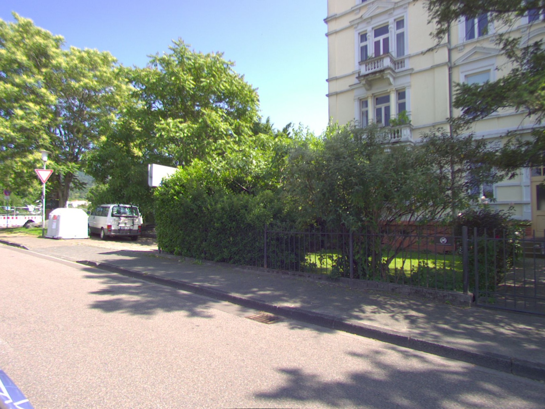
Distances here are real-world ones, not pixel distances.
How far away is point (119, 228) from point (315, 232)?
12866mm

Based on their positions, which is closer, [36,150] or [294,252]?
[294,252]

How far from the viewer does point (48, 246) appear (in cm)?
1443

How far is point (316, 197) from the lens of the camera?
8018 millimetres

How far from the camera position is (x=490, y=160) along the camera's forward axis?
6.79m

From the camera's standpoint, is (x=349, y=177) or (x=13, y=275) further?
(x=13, y=275)

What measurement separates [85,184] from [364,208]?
84.0 ft

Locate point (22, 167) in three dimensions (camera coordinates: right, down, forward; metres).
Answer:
(-15.30, -2.20, 20.42)

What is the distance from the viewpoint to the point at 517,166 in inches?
287

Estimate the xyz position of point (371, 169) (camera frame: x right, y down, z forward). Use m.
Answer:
(1.81, -0.61, 6.25)

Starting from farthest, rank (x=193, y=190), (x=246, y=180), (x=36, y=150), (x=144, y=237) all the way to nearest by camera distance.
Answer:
1. (x=36, y=150)
2. (x=144, y=237)
3. (x=246, y=180)
4. (x=193, y=190)

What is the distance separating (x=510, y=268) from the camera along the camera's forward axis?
8.39m

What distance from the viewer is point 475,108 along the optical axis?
6.01 m

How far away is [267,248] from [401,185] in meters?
3.40

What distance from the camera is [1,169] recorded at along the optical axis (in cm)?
1952

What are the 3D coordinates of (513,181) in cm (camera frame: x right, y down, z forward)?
(1039, -97, 1496)

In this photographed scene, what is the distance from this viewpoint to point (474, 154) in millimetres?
6351

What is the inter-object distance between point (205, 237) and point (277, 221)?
232cm

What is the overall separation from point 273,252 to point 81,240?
13.3 metres

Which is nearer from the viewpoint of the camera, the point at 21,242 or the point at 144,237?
the point at 21,242

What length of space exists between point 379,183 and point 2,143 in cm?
2436

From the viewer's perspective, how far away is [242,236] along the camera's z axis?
8.95 meters

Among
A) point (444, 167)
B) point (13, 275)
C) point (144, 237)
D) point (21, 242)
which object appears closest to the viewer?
point (444, 167)
